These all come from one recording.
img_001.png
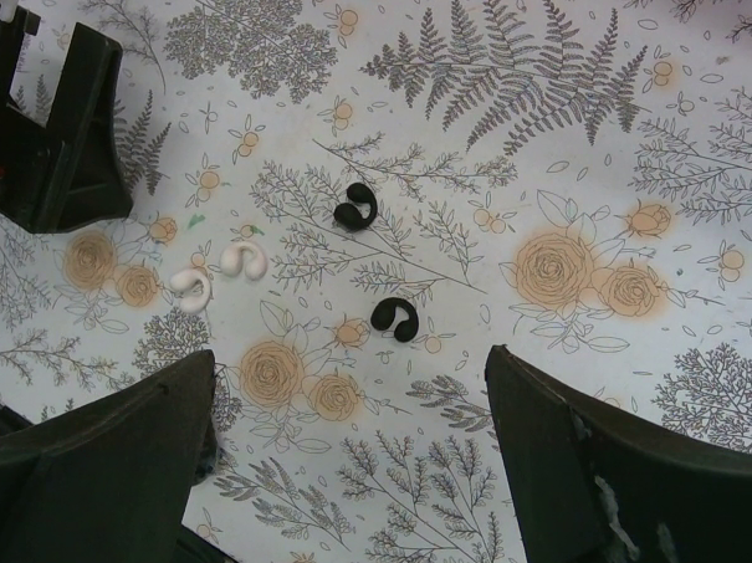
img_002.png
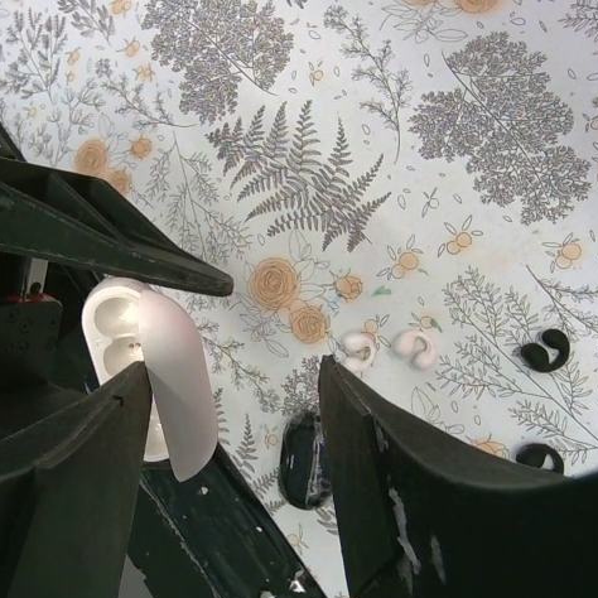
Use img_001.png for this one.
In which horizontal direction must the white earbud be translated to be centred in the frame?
right
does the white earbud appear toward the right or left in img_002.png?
right
